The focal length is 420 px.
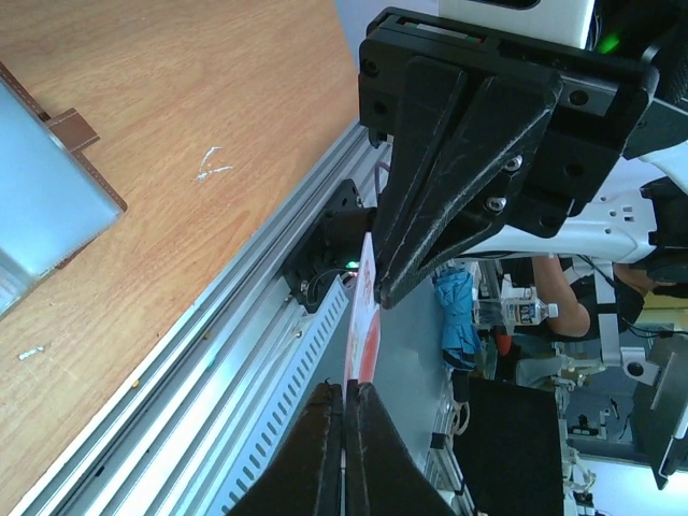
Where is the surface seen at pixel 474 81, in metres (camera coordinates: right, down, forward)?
(0.044, -0.057, 0.137)

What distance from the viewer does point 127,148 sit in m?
0.296

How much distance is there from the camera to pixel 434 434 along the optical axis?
0.777 m

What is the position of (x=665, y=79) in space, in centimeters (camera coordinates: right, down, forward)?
(15.2, -8.2, 19.5)

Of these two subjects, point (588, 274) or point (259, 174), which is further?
point (588, 274)

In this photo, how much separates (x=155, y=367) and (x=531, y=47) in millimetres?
297

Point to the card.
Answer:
(363,328)

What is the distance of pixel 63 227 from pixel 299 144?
0.984 feet

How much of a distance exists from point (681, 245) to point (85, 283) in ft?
1.571

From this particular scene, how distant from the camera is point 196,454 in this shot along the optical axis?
0.323 metres

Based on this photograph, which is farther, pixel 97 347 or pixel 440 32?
pixel 97 347

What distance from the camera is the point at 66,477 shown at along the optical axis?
0.246 m

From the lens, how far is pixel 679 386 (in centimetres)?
57.4

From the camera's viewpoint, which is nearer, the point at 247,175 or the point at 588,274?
the point at 247,175

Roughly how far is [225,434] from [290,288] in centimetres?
15.5

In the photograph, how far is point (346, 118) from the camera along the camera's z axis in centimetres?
59.7

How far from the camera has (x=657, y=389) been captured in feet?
2.164

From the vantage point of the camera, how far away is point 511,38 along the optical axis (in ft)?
0.467
